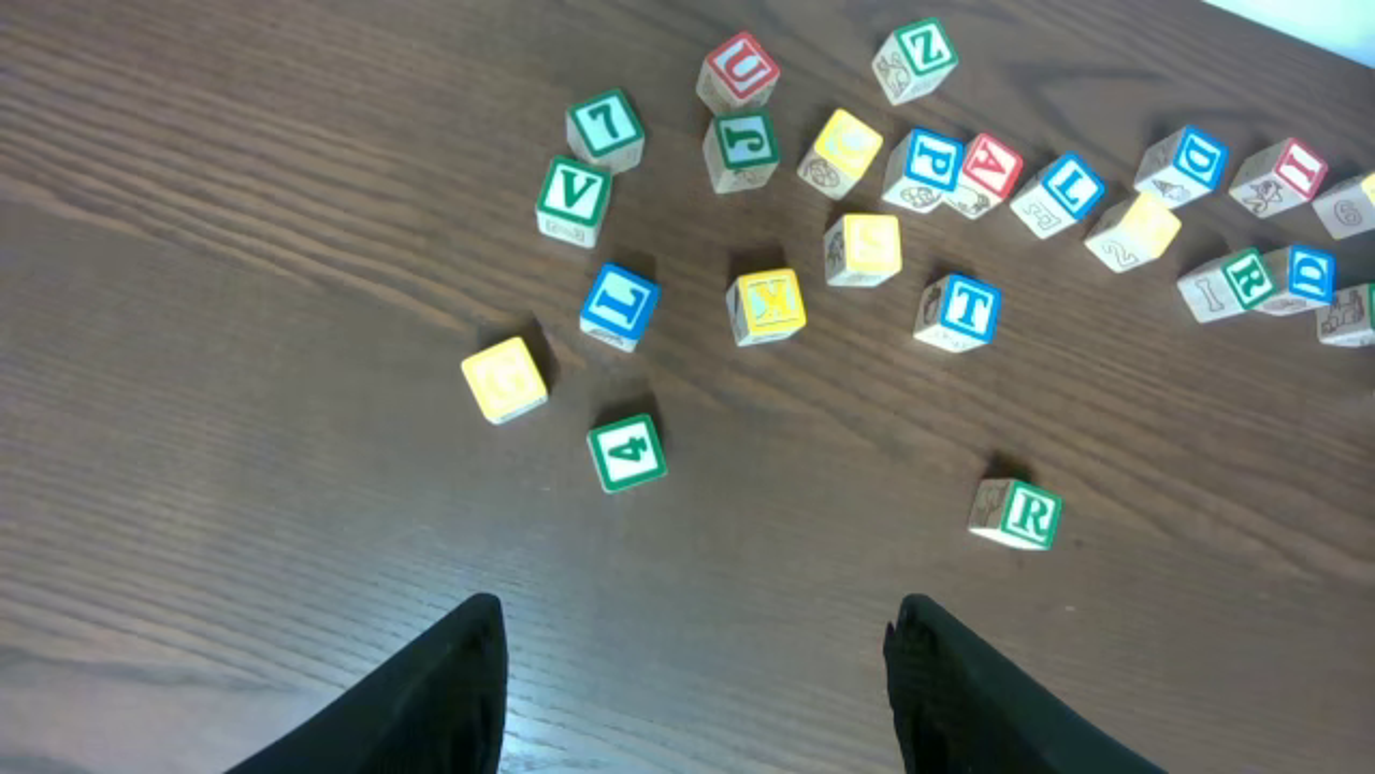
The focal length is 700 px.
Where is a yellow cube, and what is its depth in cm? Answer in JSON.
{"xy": [503, 379], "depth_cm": 32.1}
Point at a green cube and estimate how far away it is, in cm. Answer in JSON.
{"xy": [628, 452], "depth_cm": 32.5}
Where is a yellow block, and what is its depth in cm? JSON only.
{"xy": [847, 142], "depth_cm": 36.5}
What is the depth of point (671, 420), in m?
0.361
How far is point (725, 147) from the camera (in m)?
0.355
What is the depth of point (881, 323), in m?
0.387
